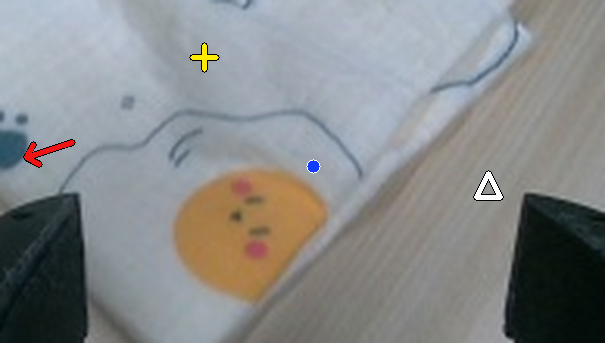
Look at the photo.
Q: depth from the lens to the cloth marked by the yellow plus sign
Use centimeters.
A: 17.6cm.
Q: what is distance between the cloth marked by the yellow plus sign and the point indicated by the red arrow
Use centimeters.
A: 5.2cm.
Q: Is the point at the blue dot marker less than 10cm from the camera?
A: No.
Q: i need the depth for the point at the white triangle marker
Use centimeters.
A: 18.5cm.
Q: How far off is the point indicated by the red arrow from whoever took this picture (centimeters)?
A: 15.9cm.
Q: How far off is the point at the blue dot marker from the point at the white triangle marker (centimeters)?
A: 5.0cm.
